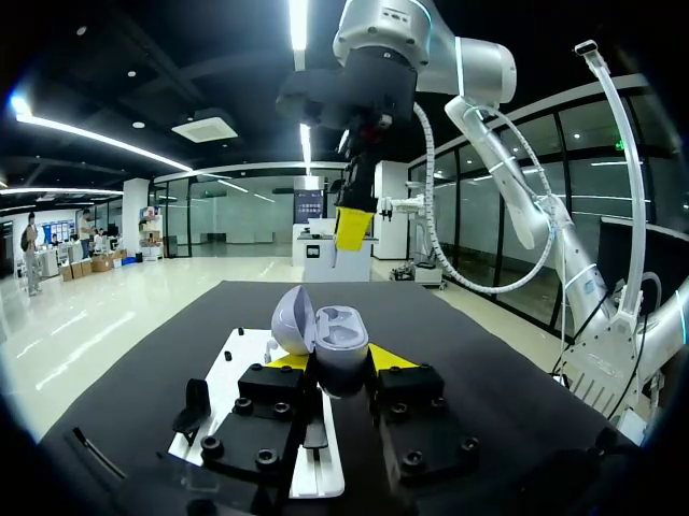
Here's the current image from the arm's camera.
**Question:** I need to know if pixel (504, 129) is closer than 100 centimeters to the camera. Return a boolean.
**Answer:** false

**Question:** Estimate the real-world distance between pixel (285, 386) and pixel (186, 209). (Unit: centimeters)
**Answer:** roughly 624.2 centimeters

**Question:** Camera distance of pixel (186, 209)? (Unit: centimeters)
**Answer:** roughly 460.1 centimeters

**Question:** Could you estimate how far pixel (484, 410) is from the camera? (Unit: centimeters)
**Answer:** roughly 18.5 centimeters

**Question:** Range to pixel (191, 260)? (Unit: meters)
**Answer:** roughly 4.325 meters

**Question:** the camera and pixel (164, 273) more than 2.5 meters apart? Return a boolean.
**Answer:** true

